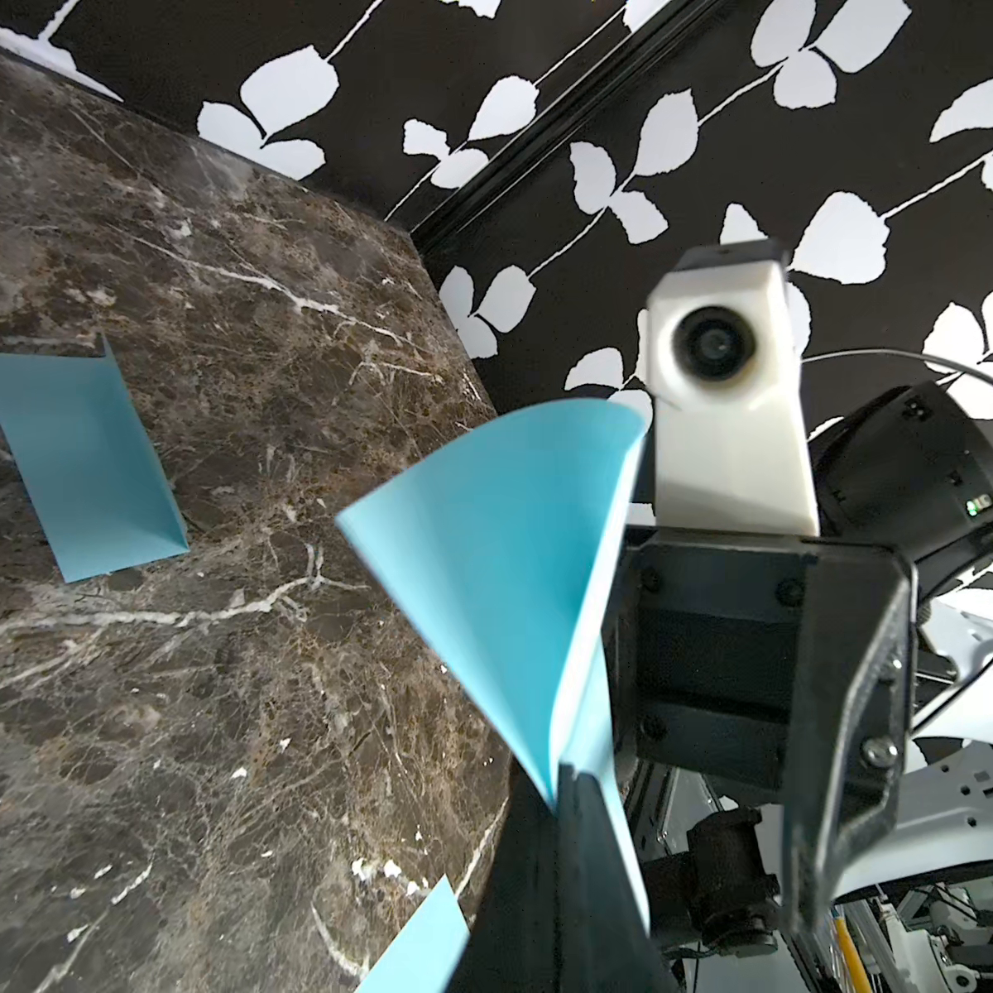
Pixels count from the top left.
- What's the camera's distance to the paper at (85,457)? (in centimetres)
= 29.6
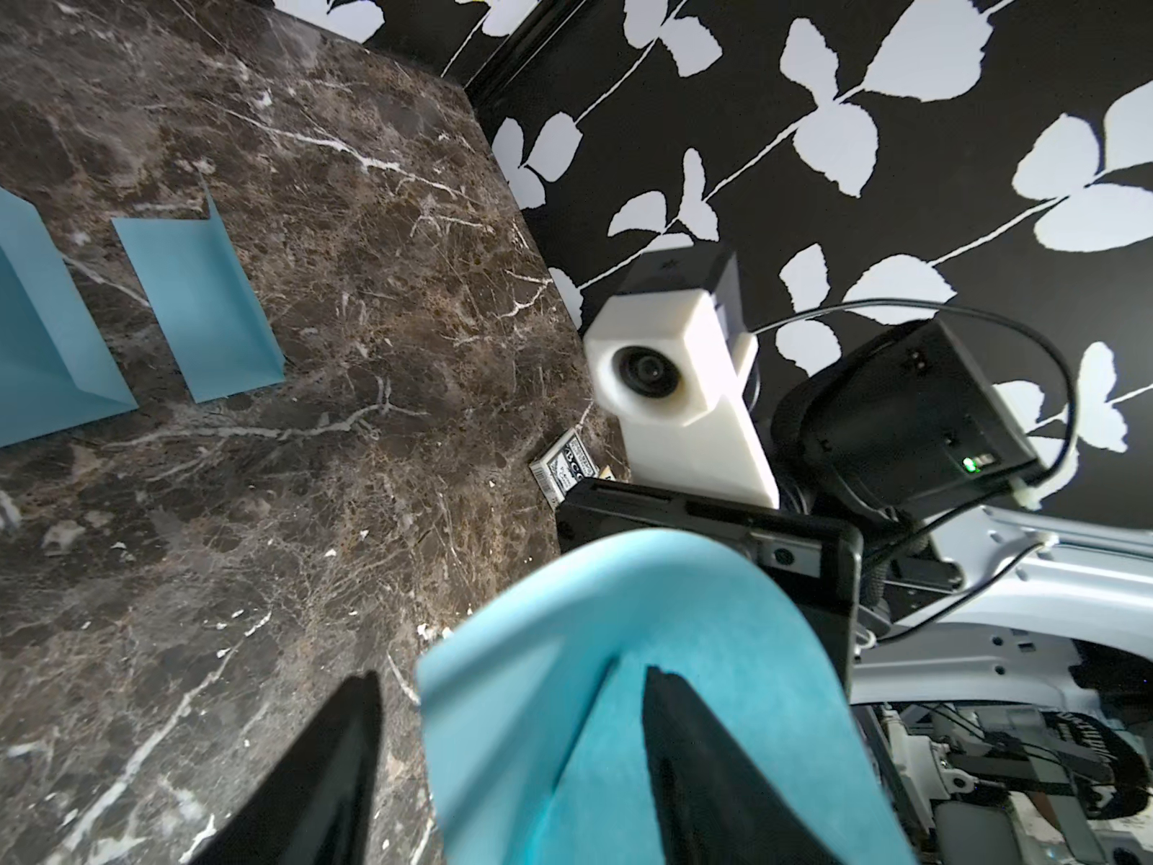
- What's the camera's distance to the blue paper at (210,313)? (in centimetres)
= 32.2
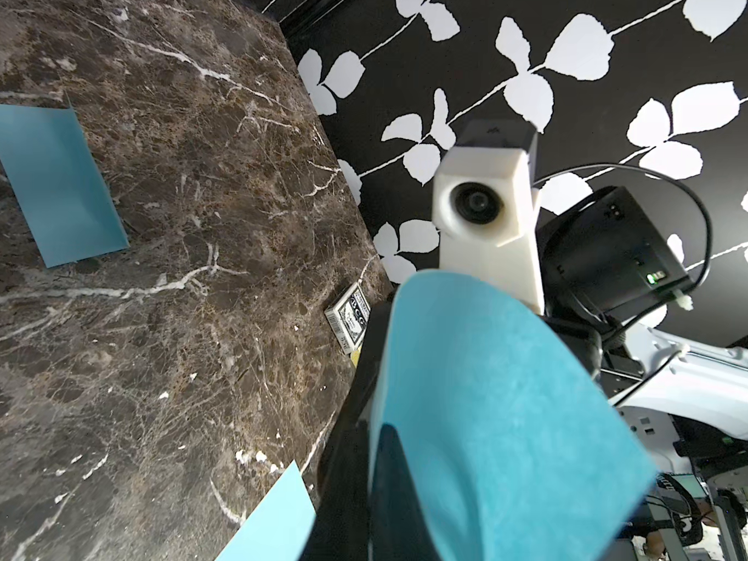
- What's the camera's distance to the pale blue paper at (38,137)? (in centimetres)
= 28.2
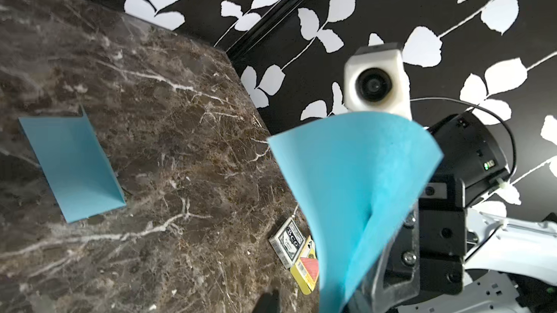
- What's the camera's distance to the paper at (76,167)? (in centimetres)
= 29.4
